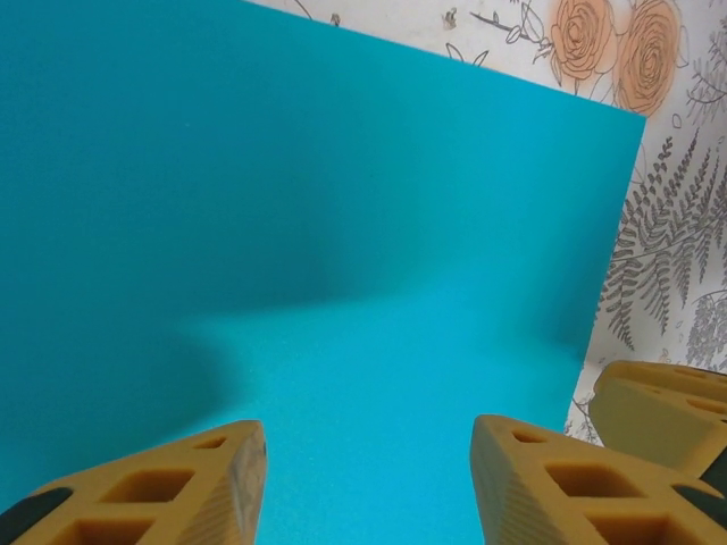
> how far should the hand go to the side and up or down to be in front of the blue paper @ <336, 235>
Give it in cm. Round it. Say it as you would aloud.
One centimetre to the left and three centimetres up.
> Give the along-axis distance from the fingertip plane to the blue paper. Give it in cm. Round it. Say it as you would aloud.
Three centimetres.
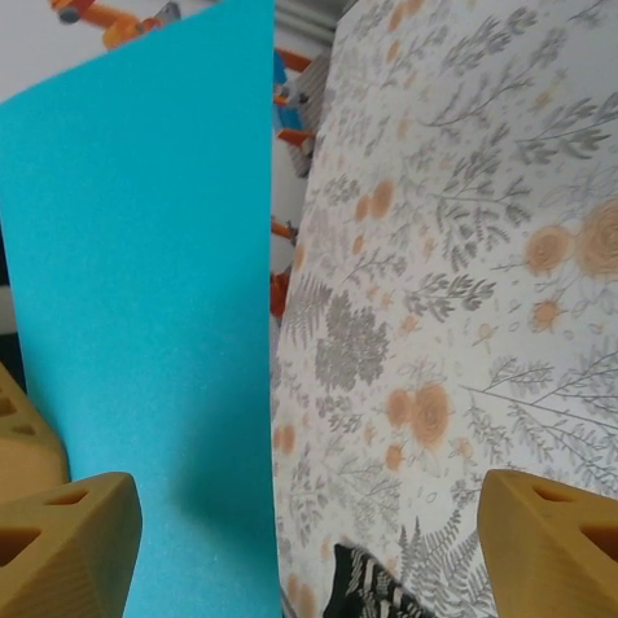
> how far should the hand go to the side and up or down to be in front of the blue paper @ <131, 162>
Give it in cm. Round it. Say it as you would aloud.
Four centimetres to the left and five centimetres up.
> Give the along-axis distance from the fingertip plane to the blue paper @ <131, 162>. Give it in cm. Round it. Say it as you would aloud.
Four centimetres.
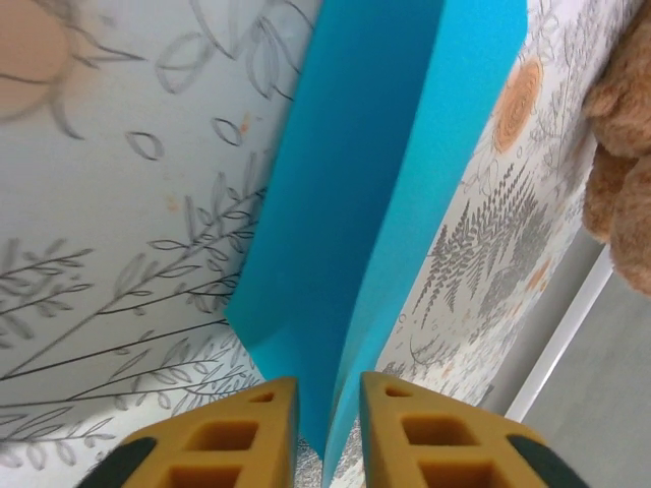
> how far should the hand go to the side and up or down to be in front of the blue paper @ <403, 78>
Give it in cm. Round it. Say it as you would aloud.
One centimetre to the right and seven centimetres up.
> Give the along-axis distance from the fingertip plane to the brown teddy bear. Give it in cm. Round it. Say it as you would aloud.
Nineteen centimetres.
